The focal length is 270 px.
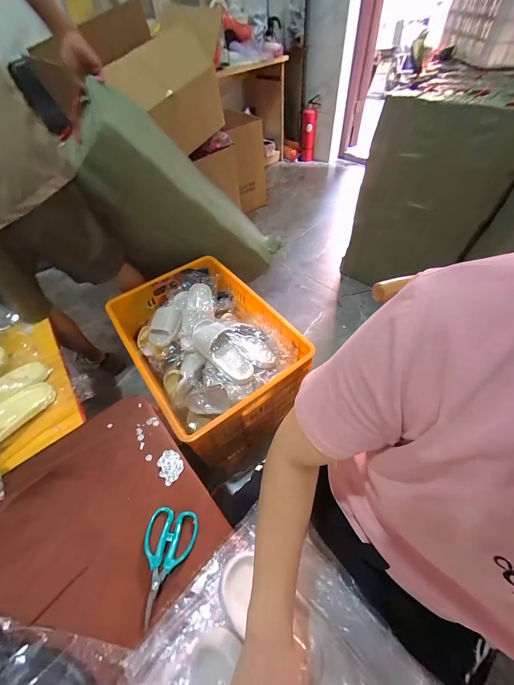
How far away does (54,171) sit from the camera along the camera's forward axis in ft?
2.386

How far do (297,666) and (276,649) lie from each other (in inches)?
0.96

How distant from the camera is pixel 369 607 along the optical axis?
37.9cm

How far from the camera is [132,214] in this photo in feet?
3.158

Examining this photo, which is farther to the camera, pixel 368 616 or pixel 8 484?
pixel 8 484

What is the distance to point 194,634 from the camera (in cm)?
37.6

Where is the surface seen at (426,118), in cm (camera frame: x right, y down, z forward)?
(57.3, -76.0, 89.9)

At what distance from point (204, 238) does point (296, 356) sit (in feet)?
2.149

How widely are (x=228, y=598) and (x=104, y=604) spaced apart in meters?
0.206

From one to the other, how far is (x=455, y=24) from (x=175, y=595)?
7.370 ft

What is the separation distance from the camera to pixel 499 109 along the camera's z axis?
801 millimetres

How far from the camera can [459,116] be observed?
84.1 centimetres

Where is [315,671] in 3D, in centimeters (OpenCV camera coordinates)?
(7.1, 39.5, 31.9)

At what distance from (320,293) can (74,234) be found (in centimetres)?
122.5

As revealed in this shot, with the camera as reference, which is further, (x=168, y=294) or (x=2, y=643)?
(x=168, y=294)

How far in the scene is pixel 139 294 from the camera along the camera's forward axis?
1.064 m

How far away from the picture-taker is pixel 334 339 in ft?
4.428

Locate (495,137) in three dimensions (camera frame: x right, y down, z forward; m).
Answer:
(0.772, -0.664, 0.859)

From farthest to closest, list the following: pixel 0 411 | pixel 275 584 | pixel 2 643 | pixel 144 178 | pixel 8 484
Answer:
pixel 144 178, pixel 0 411, pixel 8 484, pixel 2 643, pixel 275 584

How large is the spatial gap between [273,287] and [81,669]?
1.461m

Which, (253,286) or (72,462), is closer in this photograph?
(72,462)

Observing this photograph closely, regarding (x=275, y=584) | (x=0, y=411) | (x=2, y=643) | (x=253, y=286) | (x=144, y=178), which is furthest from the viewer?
(x=253, y=286)

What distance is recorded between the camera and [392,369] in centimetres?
17.1
